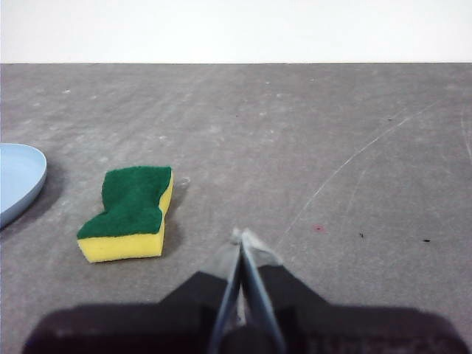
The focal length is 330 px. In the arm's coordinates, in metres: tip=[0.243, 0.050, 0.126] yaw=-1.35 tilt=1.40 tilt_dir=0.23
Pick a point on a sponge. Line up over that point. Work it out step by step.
Sponge: pixel (132, 212)
Where the gripper would land: below the picture
Gap right in the picture ≈ -0.095 m
Gap up in the picture ≈ 0.129 m
Picture right, in the arm's axes = (cos(yaw), sin(yaw)) = (cos(-1.35), sin(-1.35)) = (0.219, -0.976)
Picture up, in the arm's axes = (-sin(yaw), cos(yaw)) = (0.976, 0.219)
Move = gap right × picture right + gap up × picture up = -0.095 × (0.219, -0.976) + 0.129 × (0.976, 0.219) = (0.105, 0.121) m
New position = tip + move = (0.243, 0.050) + (0.105, 0.121) = (0.348, 0.171) m
Length of the move = √(0.105² + 0.121²) = 0.160 m
Lined up to begin with (within 0.02 m)? 0.160 ≥ 0.02, so no
